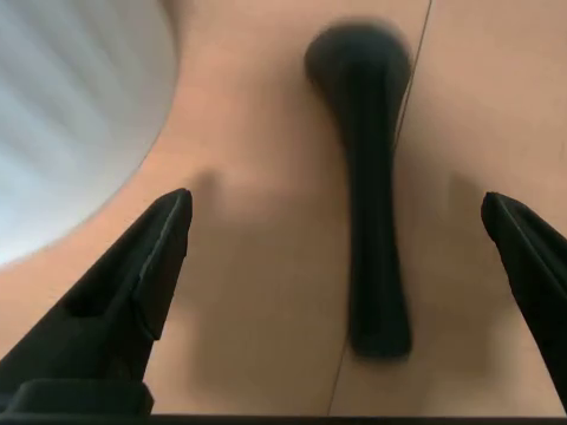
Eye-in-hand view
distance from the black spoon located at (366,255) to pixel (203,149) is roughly 0.083m
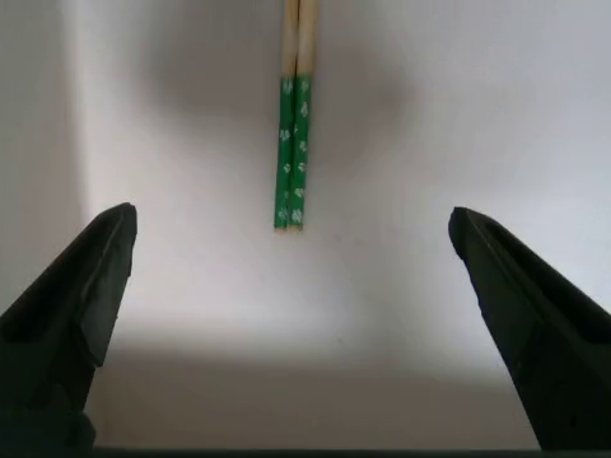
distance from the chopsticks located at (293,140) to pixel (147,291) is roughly 0.113m
